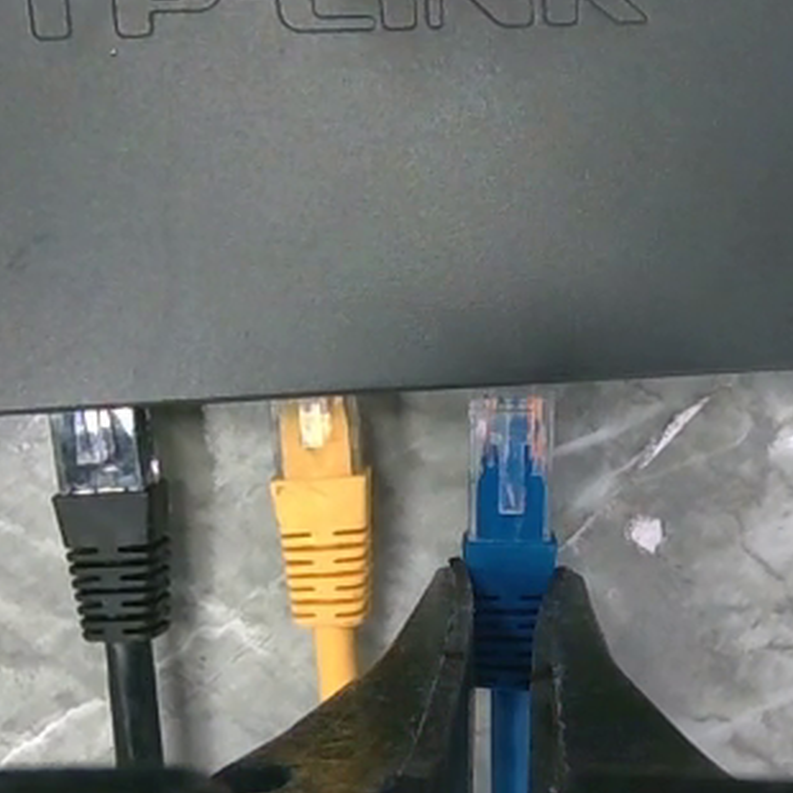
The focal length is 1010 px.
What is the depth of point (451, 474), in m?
0.157
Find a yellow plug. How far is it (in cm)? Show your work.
Position in the image: (318, 489)
Edge pixels: (282, 550), (368, 547)
Span in pixels = sqrt((368 - 282)^2 + (550 - 547)^2) = 86 px
Real span: about 1.2 cm
Distance from the camera = focal length * real span / span in pixels = 1010 * 1.2 / 86 = 14.1 cm
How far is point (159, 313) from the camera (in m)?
0.124
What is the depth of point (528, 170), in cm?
12.5
